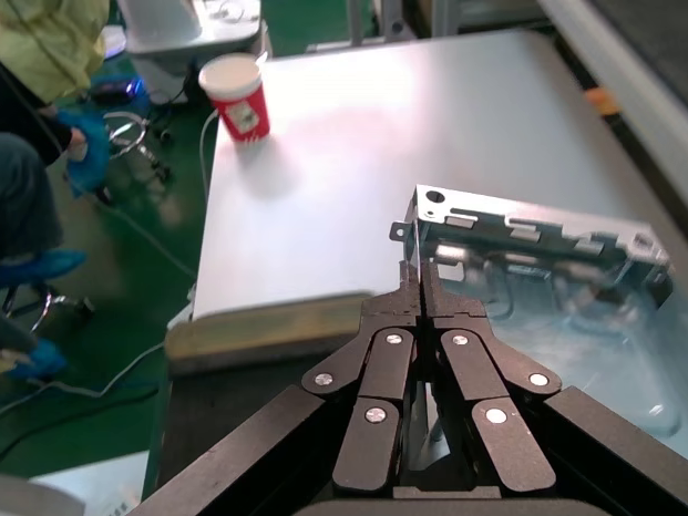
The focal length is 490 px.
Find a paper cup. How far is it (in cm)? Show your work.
Pixel: (232, 80)
Edges: (225, 56), (242, 141)
Apparent size = √((242 - 225)² + (141 - 56)²) = 87 px
Actual size ≈ 11.8 cm
Distance = focal length · actual size / apparent size = 490 · 11.8 / 87 = 66.5 cm
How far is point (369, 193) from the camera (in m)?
0.634
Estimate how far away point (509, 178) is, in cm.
62.2
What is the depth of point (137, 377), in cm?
127.8
